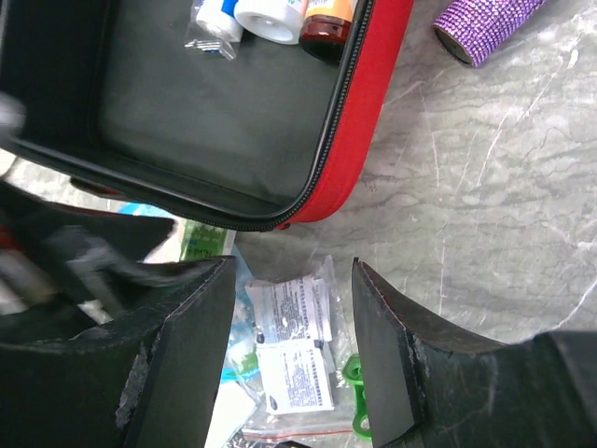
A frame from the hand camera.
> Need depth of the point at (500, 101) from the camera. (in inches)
8.6
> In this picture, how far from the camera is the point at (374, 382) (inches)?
3.8
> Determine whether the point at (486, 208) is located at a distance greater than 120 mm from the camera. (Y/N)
Y.
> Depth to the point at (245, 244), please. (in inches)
11.0
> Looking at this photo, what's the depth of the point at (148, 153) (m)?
0.302
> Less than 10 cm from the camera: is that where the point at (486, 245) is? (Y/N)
N.
